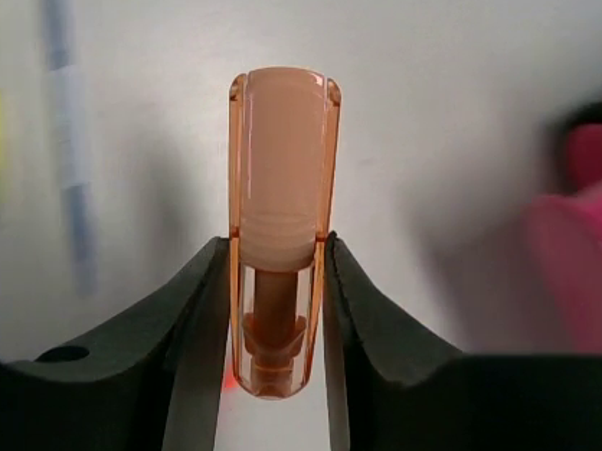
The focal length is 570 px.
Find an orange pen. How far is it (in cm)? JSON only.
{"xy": [281, 152], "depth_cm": 13.1}
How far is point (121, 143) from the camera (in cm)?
24.5
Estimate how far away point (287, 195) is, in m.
0.13
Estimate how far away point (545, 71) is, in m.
0.31
